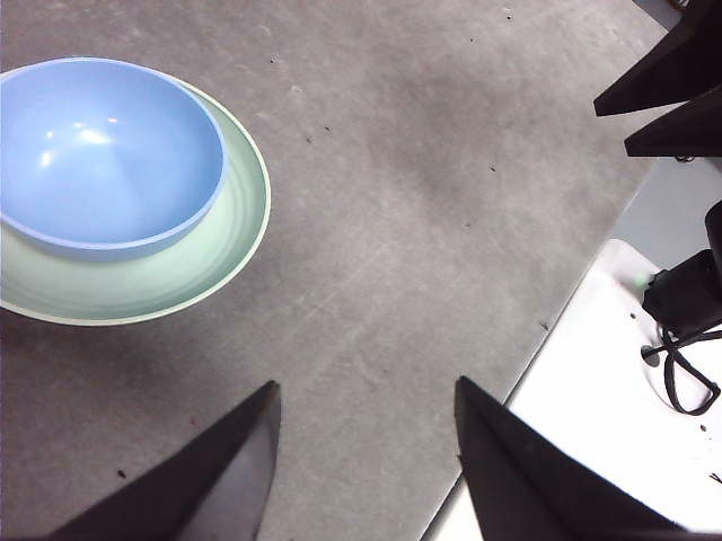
1. If you counted objects on each side of the photo's vertical midline, which side's count, right or left, would leave out the plate at pixel [214, 254]?
Right.
2. Would shoving the plate at pixel [214, 254] rightward bring it closer to the middle of the picture?
Yes.
